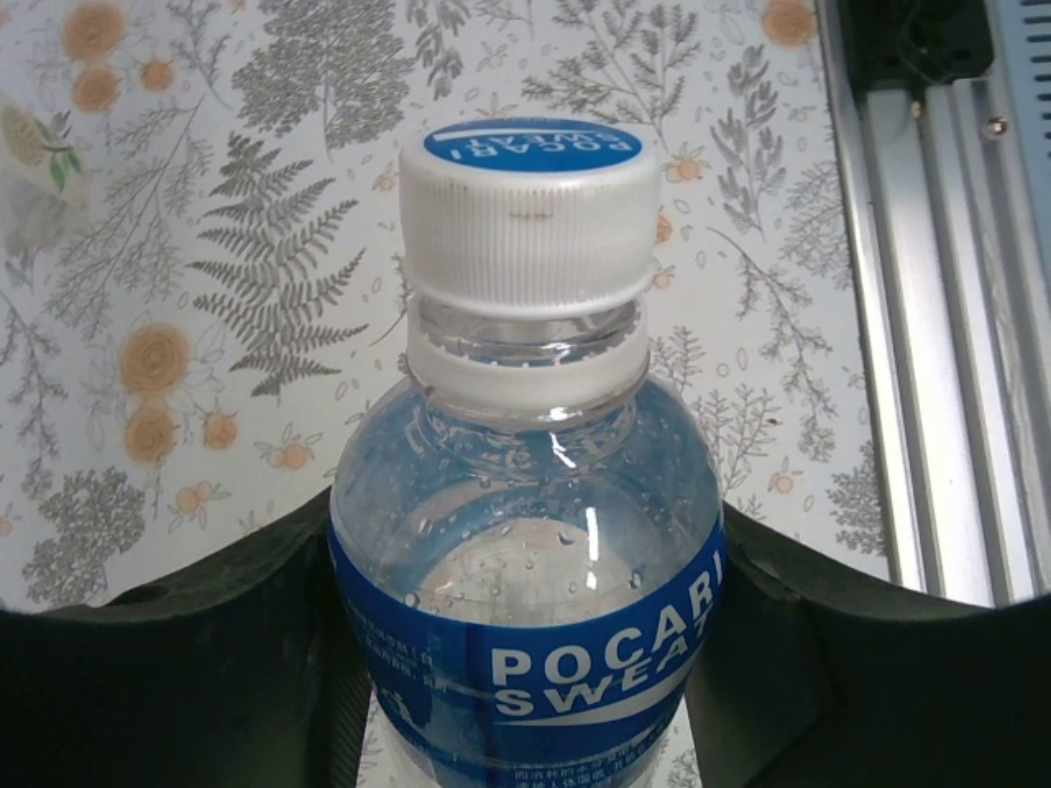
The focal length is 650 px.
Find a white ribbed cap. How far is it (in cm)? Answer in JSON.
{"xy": [531, 212], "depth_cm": 6.2}
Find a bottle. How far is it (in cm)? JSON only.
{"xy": [527, 540], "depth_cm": 8.3}
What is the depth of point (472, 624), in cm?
8.0
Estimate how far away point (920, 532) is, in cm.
30.2
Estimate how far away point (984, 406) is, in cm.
31.0
